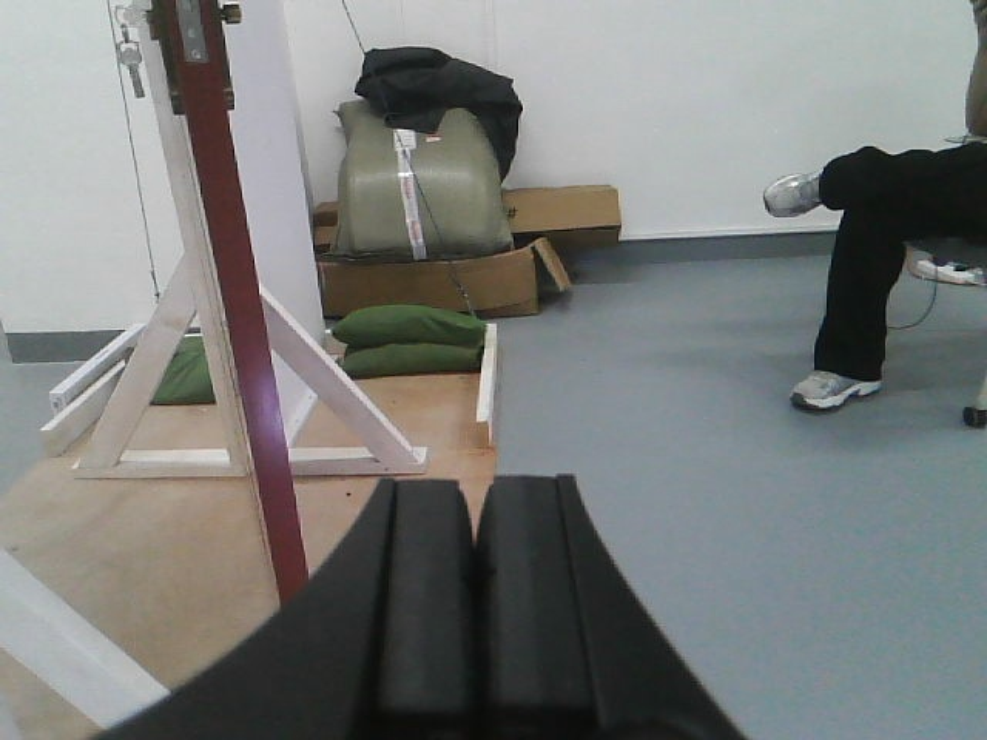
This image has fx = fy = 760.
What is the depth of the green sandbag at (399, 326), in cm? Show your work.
Physical size: about 45.2 cm
Opposite edges: (335, 326), (485, 326)
Size in the image = 485 - 335 = 150 px
Distance from the camera = focal length * physical size / size in the image = 760 * 45.2 / 150 = 229.0 cm
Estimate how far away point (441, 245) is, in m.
2.632
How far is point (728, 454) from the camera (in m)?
1.838
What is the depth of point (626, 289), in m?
2.984
